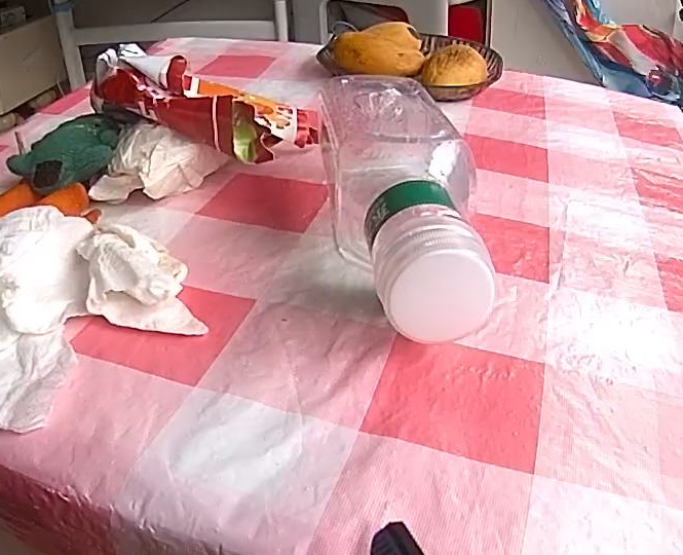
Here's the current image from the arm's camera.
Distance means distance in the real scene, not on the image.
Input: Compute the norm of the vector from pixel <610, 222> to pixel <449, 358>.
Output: 6 inches
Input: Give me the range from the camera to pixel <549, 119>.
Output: 17 inches
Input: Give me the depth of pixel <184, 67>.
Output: 12 inches
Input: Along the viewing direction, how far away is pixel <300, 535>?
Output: 6 inches
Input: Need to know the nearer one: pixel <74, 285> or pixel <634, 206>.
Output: Pixel <74, 285>
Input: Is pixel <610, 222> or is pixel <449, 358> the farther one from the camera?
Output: Pixel <610, 222>
